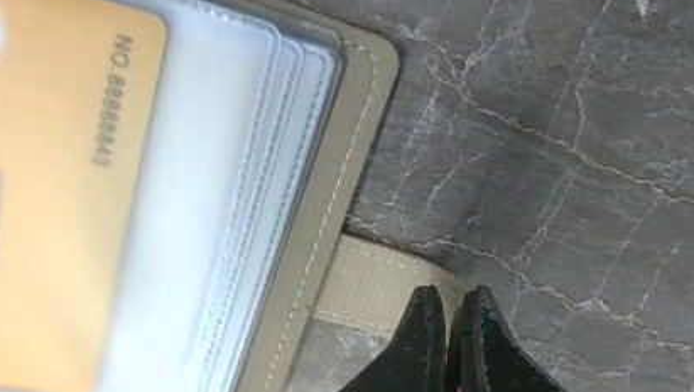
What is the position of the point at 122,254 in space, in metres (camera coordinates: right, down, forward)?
(-0.043, 0.012, 0.151)

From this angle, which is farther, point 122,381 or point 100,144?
point 122,381

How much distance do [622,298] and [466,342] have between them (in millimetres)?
68

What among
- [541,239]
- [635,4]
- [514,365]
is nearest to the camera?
[514,365]

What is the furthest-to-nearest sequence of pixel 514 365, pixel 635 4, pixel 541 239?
pixel 541 239
pixel 635 4
pixel 514 365

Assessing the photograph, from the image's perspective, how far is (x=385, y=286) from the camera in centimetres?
16.1

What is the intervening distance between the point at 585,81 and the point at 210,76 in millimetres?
71

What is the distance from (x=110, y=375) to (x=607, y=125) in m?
0.118

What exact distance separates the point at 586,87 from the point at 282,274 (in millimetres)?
74

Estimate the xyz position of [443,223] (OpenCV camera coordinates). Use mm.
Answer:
(21, 6, 155)

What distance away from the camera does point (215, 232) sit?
151 mm

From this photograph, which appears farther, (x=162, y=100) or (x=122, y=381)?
(x=122, y=381)

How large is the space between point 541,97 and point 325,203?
0.159 feet

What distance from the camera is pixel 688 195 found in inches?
5.85

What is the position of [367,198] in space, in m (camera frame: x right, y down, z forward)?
(0.005, 0.001, 0.153)

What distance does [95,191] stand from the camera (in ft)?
0.473

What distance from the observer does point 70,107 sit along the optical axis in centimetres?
13.7

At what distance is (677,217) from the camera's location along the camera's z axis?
151mm

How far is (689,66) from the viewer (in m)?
0.138

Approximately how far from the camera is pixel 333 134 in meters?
0.145

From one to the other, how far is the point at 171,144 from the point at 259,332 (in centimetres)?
4.6

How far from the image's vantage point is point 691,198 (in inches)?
5.87
